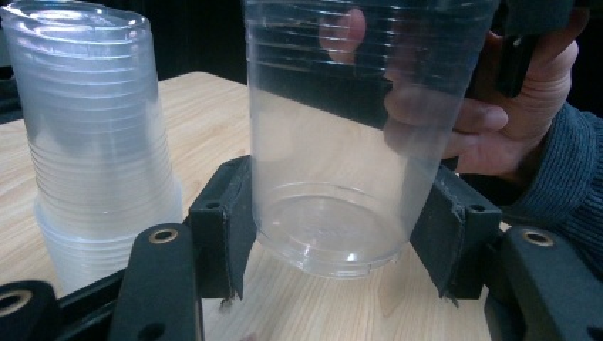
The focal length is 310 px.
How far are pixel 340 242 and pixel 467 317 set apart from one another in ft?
0.778

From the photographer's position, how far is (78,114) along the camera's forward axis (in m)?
0.122

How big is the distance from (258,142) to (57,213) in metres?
0.122

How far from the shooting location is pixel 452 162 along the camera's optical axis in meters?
0.172

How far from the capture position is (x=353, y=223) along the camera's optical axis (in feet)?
0.258

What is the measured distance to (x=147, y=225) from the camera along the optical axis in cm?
15.8

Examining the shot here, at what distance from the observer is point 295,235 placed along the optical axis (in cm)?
8.3

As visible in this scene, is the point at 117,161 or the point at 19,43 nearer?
the point at 19,43

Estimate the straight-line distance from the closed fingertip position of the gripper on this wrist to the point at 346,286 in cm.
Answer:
17.3

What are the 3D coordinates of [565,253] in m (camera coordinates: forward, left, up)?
(0.064, -0.055, -0.017)

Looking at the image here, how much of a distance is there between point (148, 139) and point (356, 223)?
0.114 metres

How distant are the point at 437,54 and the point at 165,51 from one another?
61.75 inches

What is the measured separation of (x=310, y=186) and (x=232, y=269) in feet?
0.095

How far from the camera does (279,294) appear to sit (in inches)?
9.51

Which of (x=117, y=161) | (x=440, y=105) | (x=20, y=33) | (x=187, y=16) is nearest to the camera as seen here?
(x=440, y=105)

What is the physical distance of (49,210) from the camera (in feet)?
0.470

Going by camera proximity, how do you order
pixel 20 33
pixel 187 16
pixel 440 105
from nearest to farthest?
pixel 440 105, pixel 20 33, pixel 187 16

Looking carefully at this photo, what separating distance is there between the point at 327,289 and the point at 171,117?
1.139ft

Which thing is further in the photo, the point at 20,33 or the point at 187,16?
the point at 187,16

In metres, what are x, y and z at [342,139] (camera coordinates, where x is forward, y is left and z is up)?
(0.068, -0.009, 0.007)

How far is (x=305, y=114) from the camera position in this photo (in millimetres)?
67

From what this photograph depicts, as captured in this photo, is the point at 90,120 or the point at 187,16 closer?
the point at 90,120

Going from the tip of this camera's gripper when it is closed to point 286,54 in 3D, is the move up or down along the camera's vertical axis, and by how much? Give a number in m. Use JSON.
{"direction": "up", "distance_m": 0.031}

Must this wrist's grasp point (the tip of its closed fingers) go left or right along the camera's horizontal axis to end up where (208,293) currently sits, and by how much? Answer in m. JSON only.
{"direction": "left", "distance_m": 0.033}

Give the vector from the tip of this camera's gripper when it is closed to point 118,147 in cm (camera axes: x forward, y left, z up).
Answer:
(2.1, 9.0, 1.8)

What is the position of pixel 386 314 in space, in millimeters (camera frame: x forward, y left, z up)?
(243, -67, -114)

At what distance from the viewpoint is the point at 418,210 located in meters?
0.083
